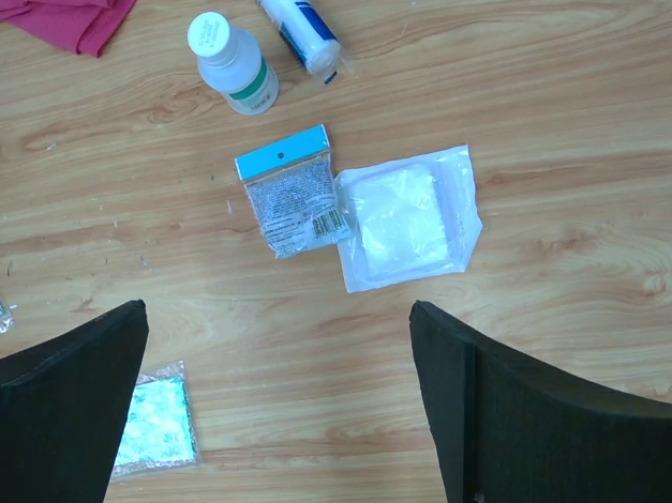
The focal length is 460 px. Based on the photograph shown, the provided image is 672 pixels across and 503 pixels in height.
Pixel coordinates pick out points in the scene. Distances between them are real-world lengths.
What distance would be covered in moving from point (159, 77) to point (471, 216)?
0.285 meters

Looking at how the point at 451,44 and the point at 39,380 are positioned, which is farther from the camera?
the point at 451,44

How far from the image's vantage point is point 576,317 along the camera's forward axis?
0.353m

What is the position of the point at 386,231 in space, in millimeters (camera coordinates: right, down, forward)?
(37, -15, 349)

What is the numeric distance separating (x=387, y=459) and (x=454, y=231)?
0.185 m

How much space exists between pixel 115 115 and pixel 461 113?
293 millimetres

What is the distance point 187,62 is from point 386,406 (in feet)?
1.083

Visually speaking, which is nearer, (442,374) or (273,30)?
(442,374)

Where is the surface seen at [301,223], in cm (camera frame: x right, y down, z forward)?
(-2.7, -2.2, 35.5)

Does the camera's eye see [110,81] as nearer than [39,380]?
No

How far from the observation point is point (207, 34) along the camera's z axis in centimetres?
28.1

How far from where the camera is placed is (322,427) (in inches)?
14.55

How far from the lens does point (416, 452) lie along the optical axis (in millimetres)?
362

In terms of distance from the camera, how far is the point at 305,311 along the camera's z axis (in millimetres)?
372

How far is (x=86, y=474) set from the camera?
0.102 metres

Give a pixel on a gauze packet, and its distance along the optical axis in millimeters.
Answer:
(403,217), 347 millimeters

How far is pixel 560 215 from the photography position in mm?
355

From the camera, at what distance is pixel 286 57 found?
377 mm
